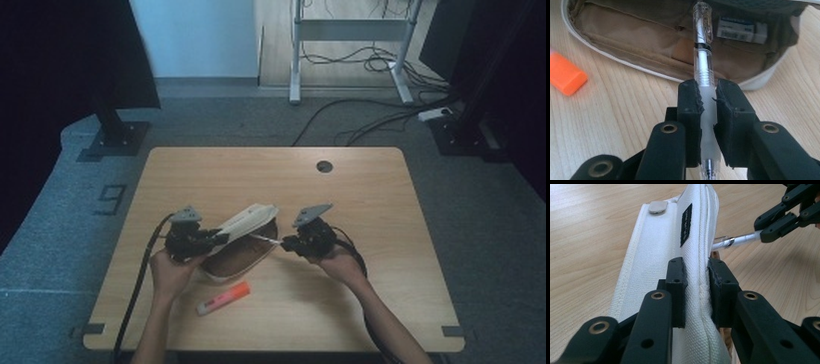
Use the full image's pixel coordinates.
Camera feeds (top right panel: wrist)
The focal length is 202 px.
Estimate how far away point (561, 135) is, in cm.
16.2
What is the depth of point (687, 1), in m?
0.217
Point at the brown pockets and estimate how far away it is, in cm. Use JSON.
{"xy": [644, 29], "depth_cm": 20.6}
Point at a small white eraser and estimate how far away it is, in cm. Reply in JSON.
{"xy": [740, 27], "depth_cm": 18.1}
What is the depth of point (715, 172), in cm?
8.3
